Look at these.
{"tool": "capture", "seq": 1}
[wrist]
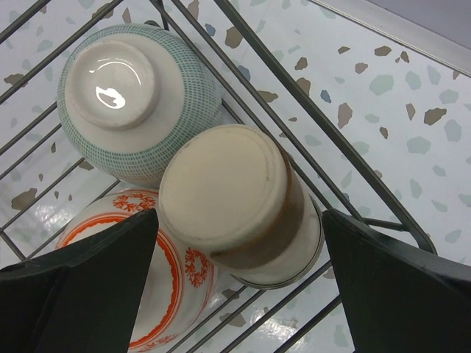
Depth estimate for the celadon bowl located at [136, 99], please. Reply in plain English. Roughly 15.6 centimetres.
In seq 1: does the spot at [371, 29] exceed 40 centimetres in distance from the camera No.
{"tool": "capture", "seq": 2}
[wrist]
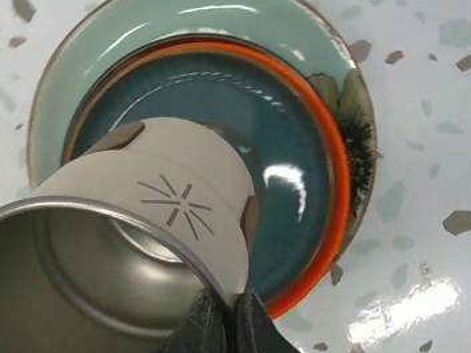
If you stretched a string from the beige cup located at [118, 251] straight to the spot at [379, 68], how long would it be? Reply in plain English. Roughly 19.5 centimetres.
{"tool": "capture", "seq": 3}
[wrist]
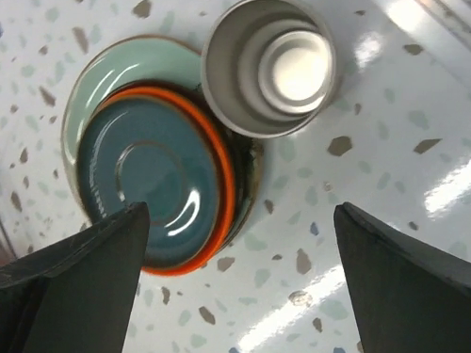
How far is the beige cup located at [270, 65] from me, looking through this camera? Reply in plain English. Roughly 28.3 centimetres from the viewpoint.
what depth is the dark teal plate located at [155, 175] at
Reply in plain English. Its depth is about 29.6 centimetres.
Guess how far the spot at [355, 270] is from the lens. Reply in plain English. Looks like 12.4 centimetres.
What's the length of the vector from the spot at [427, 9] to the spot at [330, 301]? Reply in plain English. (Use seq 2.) I get 17.6 centimetres.
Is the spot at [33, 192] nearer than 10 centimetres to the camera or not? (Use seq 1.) No.
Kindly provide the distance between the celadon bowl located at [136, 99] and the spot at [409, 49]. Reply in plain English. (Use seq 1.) Close to 22.2 centimetres.
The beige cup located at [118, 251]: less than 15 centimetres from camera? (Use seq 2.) No.
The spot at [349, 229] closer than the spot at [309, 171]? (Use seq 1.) Yes.
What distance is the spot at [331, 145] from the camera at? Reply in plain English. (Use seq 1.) 23.7 centimetres from the camera.
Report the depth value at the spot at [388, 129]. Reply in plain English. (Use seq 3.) Approximately 26.2 centimetres.
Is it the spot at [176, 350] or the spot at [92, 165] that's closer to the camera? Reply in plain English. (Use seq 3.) the spot at [92, 165]
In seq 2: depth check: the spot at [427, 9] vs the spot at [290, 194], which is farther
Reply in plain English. The spot at [427, 9], by depth.
